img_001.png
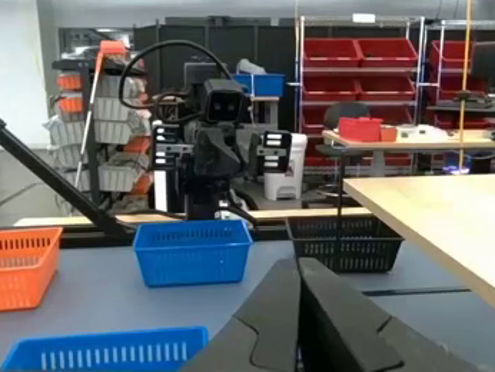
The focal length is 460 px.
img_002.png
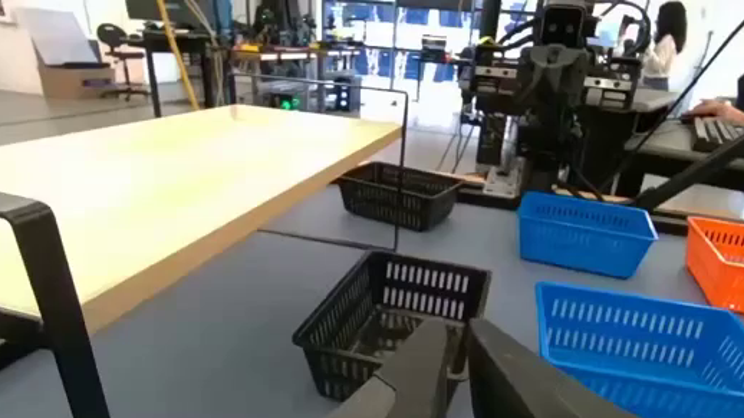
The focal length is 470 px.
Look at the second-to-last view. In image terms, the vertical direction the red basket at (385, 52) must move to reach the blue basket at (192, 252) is down.
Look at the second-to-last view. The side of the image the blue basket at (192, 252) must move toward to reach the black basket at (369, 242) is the right.
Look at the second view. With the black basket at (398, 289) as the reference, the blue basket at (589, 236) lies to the right in the picture.
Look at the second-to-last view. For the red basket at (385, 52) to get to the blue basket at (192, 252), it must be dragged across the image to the left.
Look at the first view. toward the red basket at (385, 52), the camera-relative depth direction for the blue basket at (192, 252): farther
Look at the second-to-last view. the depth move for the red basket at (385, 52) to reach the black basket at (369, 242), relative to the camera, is closer
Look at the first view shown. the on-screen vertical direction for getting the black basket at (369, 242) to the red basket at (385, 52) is up
